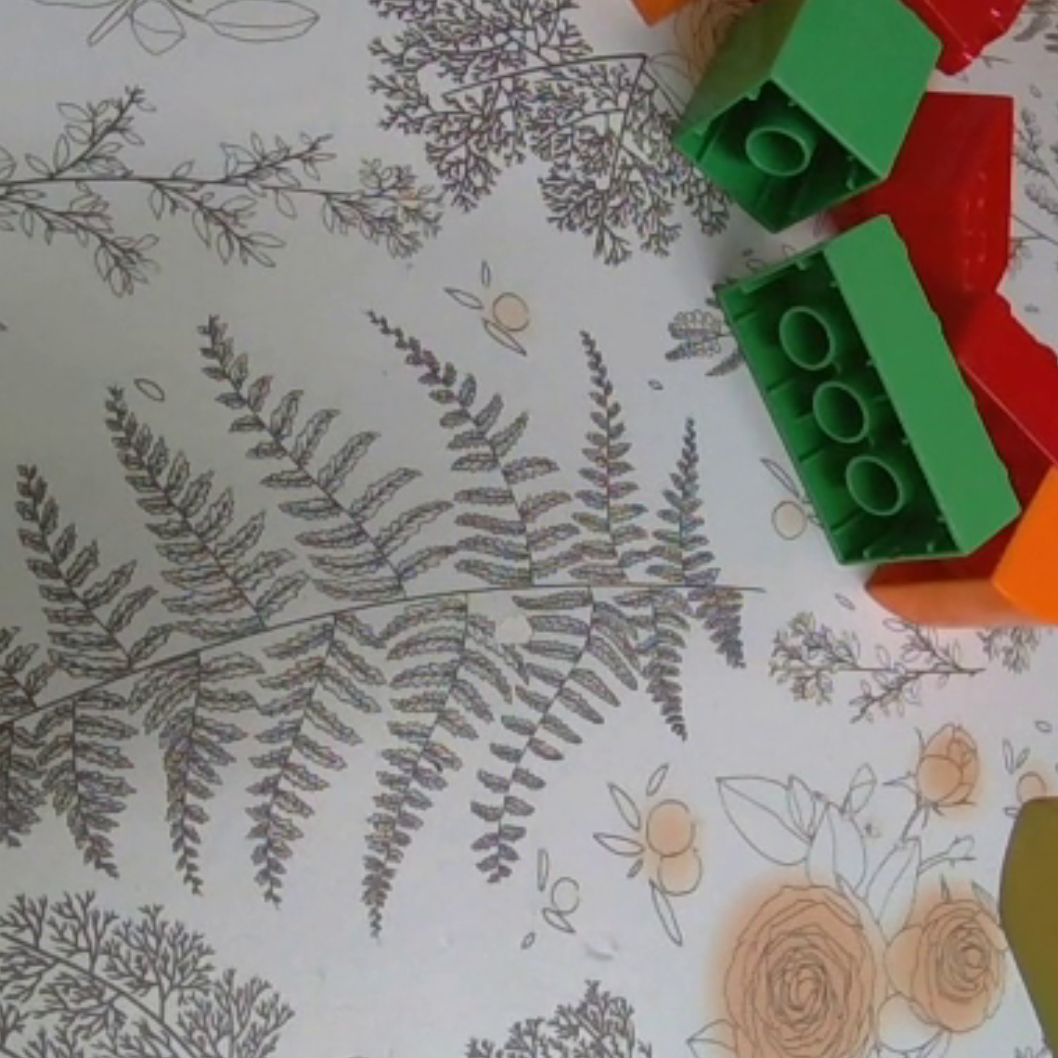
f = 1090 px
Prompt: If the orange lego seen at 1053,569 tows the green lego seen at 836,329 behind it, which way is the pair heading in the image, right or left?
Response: right

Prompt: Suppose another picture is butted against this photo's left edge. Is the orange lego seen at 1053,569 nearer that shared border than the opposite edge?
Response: no

